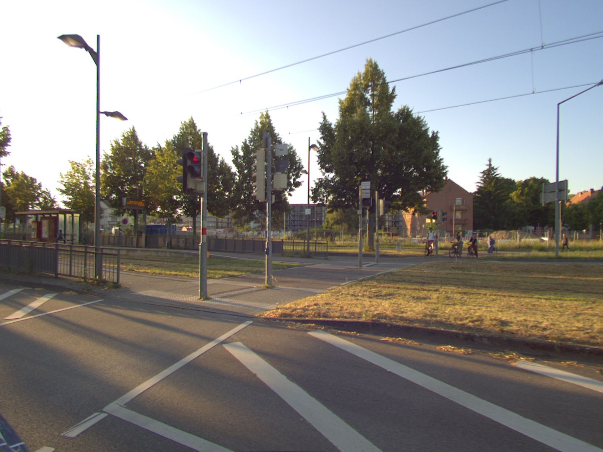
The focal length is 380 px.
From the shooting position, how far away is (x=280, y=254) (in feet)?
70.1

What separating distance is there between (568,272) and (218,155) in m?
33.6

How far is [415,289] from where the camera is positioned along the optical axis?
932 cm

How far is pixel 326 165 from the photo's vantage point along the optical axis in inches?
1210

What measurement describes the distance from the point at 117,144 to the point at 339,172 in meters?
29.4

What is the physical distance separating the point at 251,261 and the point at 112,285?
961cm

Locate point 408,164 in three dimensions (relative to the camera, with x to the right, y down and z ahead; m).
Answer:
(7.91, -4.44, 28.30)

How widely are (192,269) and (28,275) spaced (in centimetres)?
539

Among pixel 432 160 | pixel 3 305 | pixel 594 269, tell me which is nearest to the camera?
pixel 3 305

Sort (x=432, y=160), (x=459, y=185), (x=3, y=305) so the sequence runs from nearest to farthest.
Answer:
(x=3, y=305)
(x=432, y=160)
(x=459, y=185)

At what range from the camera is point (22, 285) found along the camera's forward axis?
9.80 m

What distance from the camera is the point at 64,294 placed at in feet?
28.4

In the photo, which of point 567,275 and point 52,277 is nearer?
point 52,277

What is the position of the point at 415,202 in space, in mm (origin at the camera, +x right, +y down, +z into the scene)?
(9290, -1845, 31169)

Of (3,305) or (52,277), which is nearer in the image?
(3,305)

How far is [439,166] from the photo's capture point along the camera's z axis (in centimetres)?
2758

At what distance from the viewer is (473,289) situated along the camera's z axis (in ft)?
30.2

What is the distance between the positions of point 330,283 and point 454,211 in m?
77.1

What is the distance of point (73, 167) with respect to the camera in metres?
29.4

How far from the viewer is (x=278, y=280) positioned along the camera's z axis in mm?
11287

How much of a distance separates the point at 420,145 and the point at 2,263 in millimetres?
25147

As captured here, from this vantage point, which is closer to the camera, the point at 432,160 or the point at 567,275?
the point at 567,275

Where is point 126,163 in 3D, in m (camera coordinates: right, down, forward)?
(-20.24, -7.05, 42.61)
